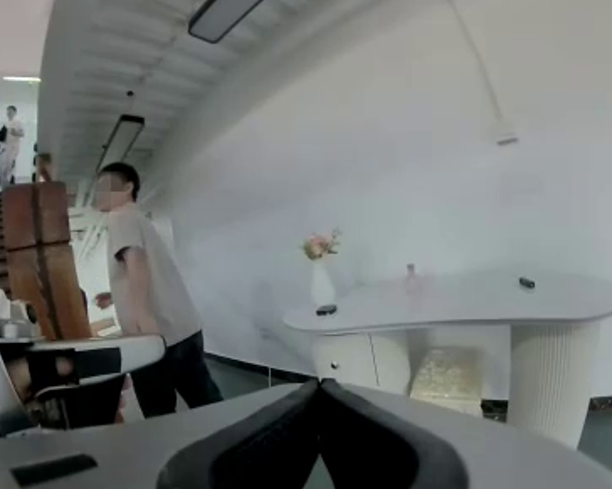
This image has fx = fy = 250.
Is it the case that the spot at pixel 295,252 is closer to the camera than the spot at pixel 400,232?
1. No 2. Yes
1
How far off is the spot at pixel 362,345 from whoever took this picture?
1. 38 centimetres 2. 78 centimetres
2
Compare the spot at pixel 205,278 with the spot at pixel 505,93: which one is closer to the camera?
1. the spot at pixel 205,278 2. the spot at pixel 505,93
2
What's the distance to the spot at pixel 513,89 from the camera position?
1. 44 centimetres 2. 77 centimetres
2
